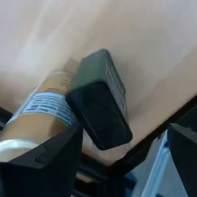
I'd like to know the distance between the dark box @ (102, 101) and point (143, 79). Report lengths in meters. Answer: 0.095
Distance of the dark box @ (102, 101) from the lens (meters)? Answer: 0.121
How far does point (123, 8) sit from point (10, 18) (meters)? Answer: 0.109
Is it point (123, 8) or point (90, 104) that's farther from the camera? Answer: point (123, 8)
Find which of point (98, 182) and point (10, 18) lies farther from the camera. Answer: point (98, 182)
